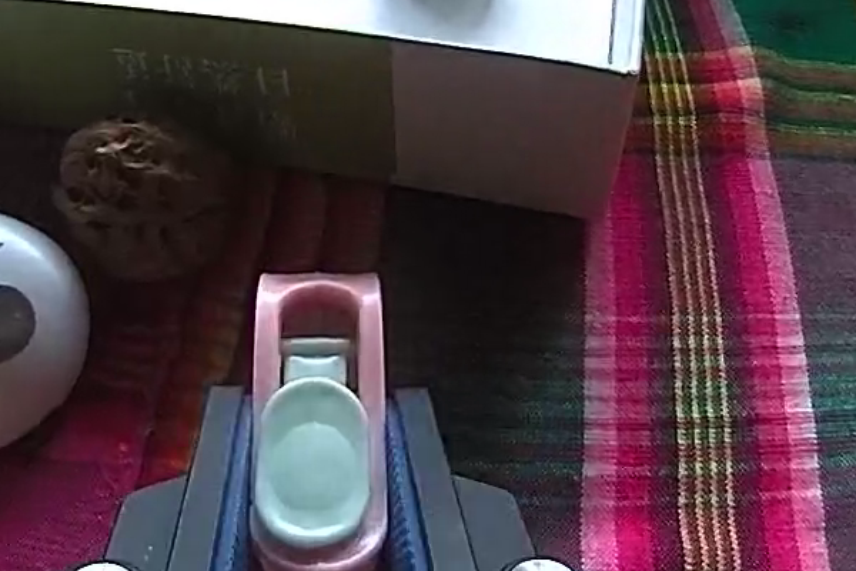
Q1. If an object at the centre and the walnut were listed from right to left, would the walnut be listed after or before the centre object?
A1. after

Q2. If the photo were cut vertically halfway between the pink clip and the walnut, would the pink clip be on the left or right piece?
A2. right

